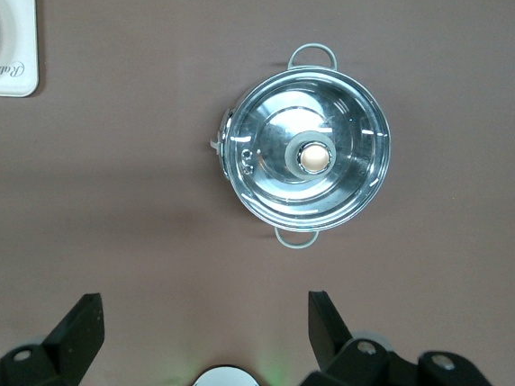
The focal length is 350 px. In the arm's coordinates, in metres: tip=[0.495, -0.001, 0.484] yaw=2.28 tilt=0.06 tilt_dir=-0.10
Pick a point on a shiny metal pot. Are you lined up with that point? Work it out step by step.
Shiny metal pot: pixel (302, 145)
Spot straight below the gripper: (230, 173)
Offset right in the image: about 0.098 m
Offset up in the image: about 0.045 m
Image right, in the arm's axes = (cos(yaw), sin(yaw)) = (cos(2.28), sin(2.28)) = (-0.651, 0.759)
Image up, in the arm's axes = (-sin(yaw), cos(yaw)) = (-0.759, -0.651)
Move = offset right * image right + offset up * image up = 0.098 * (-0.651, 0.759) + 0.045 * (-0.759, -0.651) = (-0.098, 0.045) m
Goal = tip + move = (0.495, -0.001) + (-0.098, 0.045) = (0.397, 0.044) m
Distance to move = sqrt((-0.098)^2 + 0.045^2) = 0.108 m
Lined up (within 0.02 m)? 0.108 >= 0.02, so no
